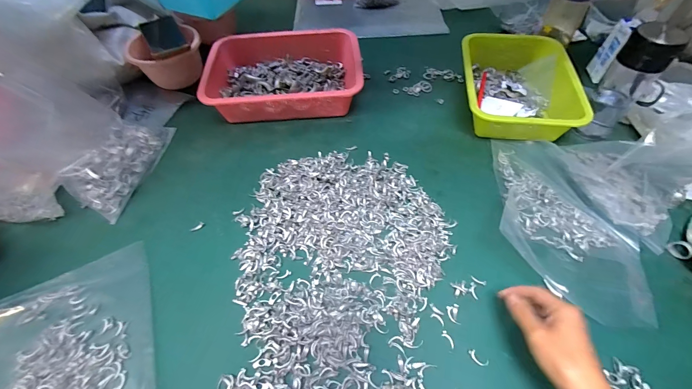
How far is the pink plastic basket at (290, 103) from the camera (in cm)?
64.3
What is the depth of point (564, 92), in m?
0.578
